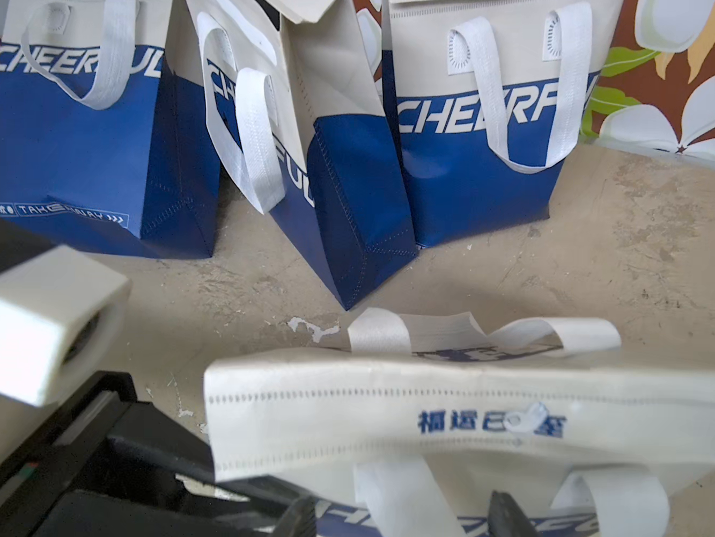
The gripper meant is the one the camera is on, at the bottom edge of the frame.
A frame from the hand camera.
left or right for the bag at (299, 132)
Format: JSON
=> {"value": "left"}
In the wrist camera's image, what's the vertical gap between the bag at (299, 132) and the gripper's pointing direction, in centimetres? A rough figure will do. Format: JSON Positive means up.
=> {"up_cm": 8}
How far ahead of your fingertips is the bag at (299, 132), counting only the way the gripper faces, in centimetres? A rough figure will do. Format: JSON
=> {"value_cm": 20}
